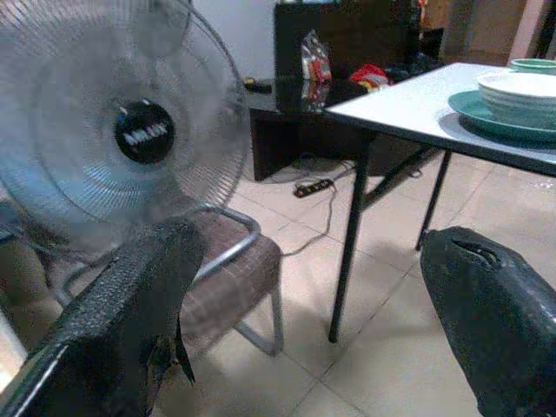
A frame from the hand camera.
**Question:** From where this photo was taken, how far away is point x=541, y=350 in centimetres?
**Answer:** ~6.1 cm

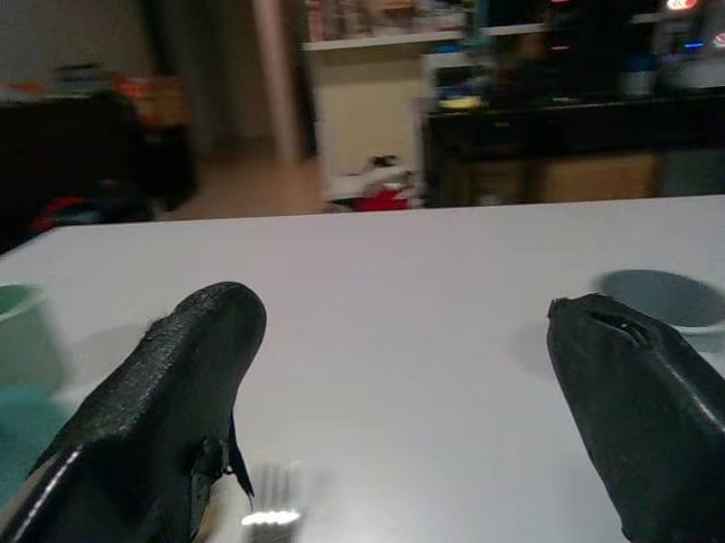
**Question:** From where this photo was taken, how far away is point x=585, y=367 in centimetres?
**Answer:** ~8.5 cm

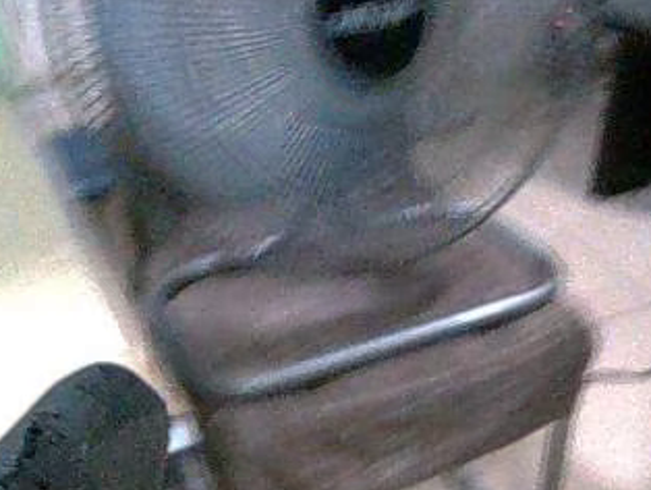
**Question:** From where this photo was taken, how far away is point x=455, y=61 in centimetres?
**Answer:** ~69.1 cm

